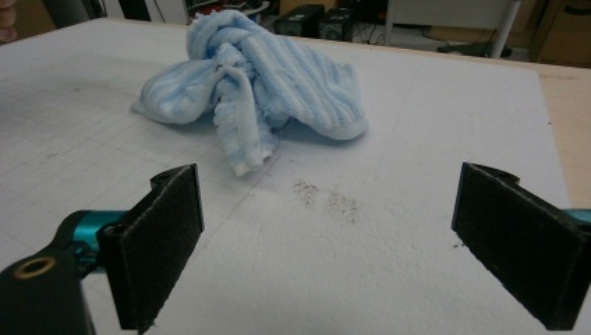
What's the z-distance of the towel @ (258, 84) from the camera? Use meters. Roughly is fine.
0.24m

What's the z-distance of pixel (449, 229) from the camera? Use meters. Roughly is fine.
0.18m

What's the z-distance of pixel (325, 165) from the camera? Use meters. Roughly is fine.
0.23m

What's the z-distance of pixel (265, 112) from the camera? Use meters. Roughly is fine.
0.24m

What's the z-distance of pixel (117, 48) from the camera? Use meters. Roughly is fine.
0.48m

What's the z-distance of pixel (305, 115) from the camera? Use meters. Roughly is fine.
0.23m

